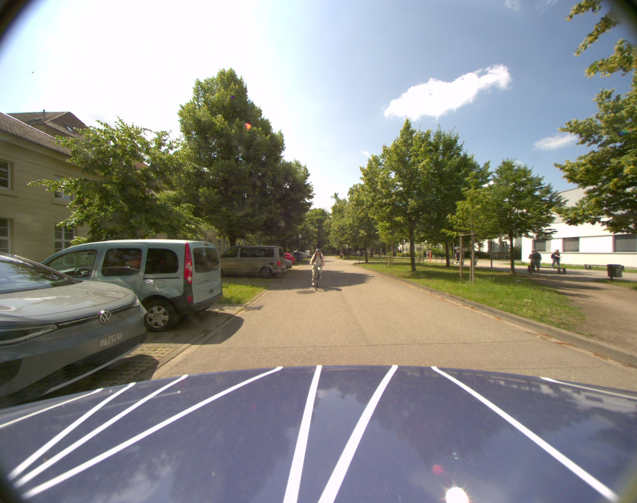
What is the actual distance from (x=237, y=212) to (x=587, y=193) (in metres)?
15.8

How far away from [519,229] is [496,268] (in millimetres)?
9135

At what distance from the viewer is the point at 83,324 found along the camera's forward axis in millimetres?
2482

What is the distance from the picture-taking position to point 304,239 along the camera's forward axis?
39.4 metres

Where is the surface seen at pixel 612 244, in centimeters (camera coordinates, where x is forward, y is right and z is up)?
(1933, 2528, 78)

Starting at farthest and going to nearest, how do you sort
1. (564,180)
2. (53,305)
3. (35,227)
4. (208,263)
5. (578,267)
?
1. (578,267)
2. (35,227)
3. (564,180)
4. (208,263)
5. (53,305)

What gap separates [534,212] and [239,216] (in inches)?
629

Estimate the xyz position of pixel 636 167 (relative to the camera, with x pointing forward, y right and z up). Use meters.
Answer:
(6.72, 9.50, 2.60)

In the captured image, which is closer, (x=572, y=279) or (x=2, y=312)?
(x=2, y=312)

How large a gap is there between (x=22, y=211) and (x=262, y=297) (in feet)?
52.3

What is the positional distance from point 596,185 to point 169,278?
14.2m

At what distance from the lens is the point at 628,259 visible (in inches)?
715

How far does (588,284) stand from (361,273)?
11489 millimetres

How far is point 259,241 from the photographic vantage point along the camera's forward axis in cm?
3006

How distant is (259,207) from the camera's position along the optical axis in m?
15.0

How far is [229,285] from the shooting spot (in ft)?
37.7

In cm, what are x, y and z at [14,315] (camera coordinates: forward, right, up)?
(232, -316, -63)

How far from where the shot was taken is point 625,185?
7.28 meters

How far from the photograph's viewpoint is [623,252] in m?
18.6

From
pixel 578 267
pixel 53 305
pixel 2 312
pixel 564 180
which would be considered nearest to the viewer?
pixel 2 312

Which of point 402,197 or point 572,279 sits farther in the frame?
point 572,279

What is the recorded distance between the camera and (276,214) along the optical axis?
48.1ft
